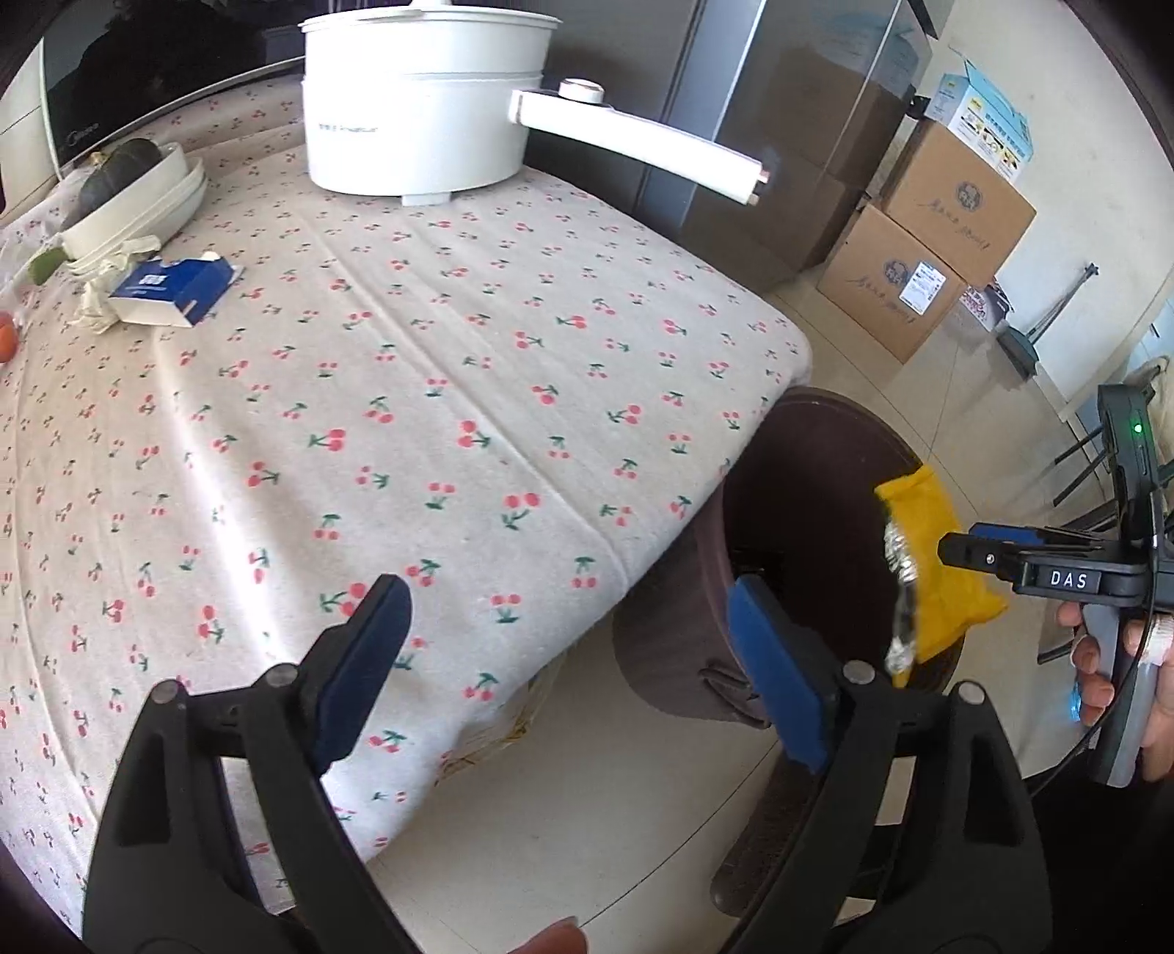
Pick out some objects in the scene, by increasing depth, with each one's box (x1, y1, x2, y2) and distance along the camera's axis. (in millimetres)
brown trash can: [613, 387, 963, 727]; 407 mm
brown cardboard box: [817, 205, 966, 362]; 844 mm

